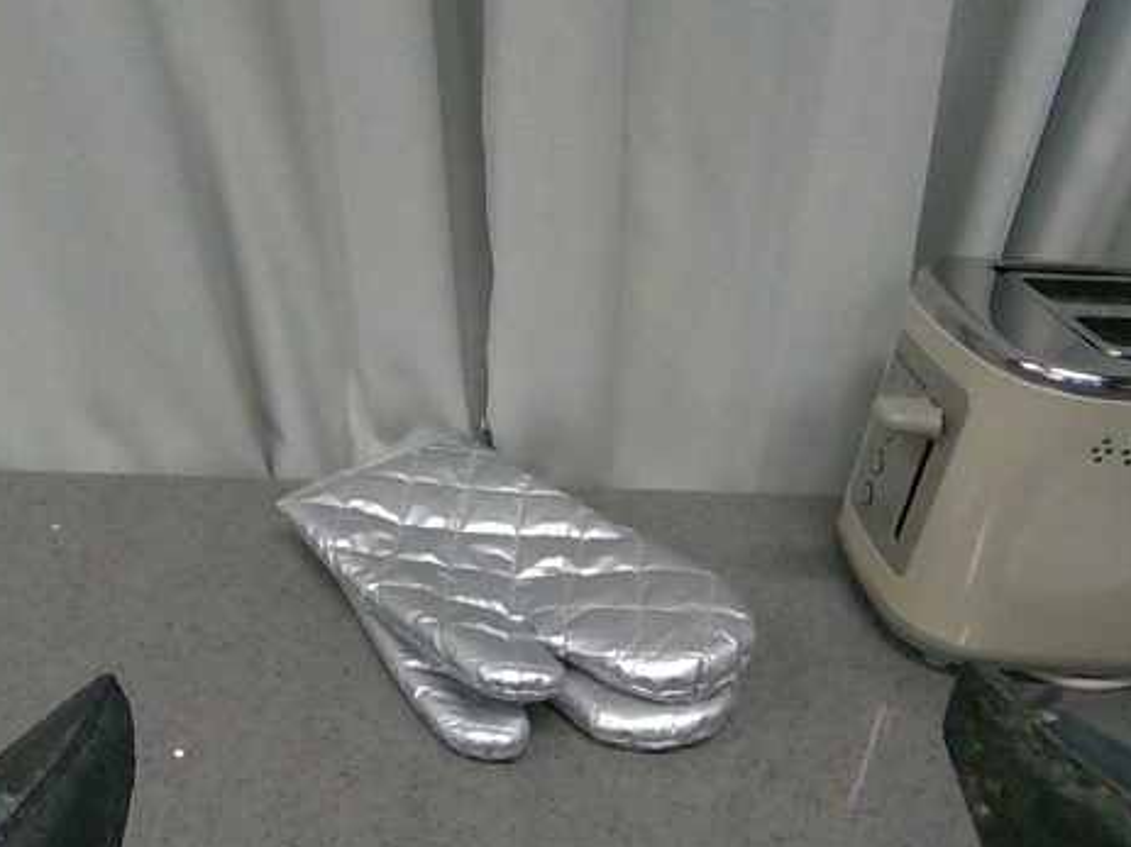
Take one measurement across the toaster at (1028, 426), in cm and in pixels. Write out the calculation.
Actual span: about 22.4 cm
Opposite edges: (1028, 264), (1028, 670)
Span in the image = 670 - 264 = 406 px
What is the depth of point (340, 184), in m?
0.56
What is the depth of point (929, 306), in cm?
49.9
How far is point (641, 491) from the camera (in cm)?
69.0
